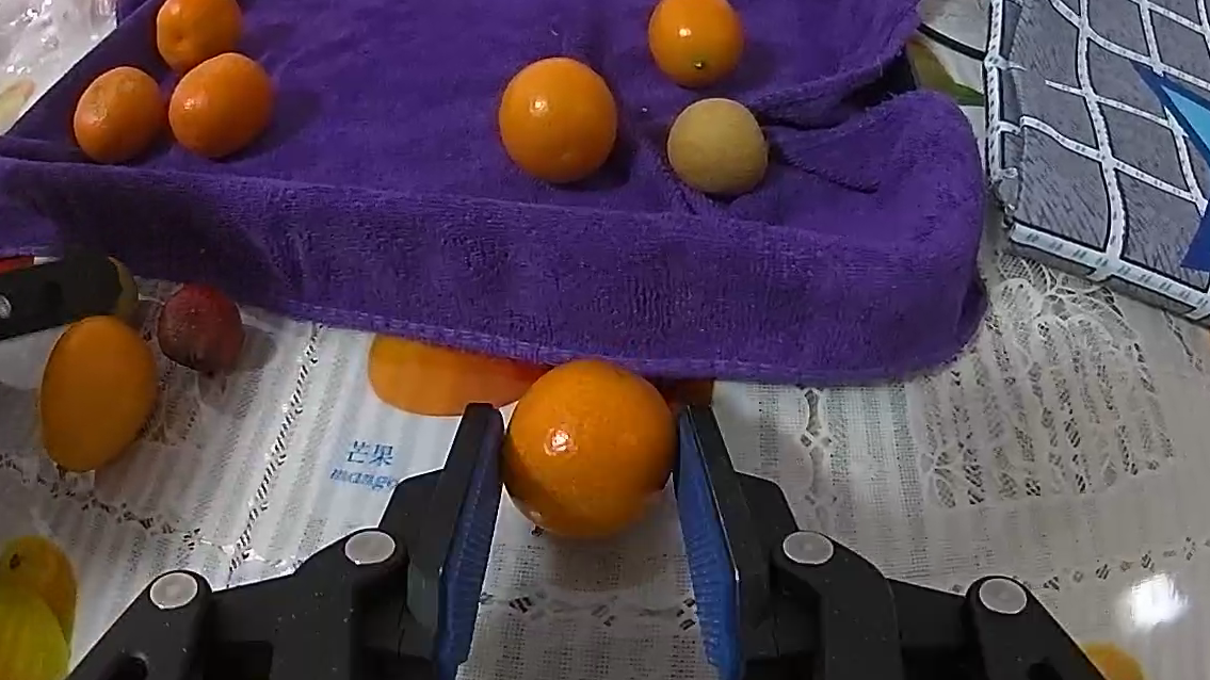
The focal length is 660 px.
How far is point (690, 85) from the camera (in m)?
0.207
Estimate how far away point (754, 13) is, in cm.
24.6
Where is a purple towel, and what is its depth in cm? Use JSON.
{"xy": [383, 207], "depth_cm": 13.7}
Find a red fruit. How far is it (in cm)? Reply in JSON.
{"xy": [199, 332], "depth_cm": 14.3}
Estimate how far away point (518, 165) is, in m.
0.181
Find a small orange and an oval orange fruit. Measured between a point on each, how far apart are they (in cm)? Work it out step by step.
Small orange: at (554, 110), depth ≈ 16.8 cm
Oval orange fruit: at (590, 437), depth ≈ 10.3 cm
Gap in the image plane ≈ 6.8 cm
Depth gap = 16.8 - 10.3 = 6.5 cm
Straight-line distance = sqrt(gap in the image plane^2 + depth gap^2) = sqrt(6.8^2 + 6.5^2) = 9.4 cm
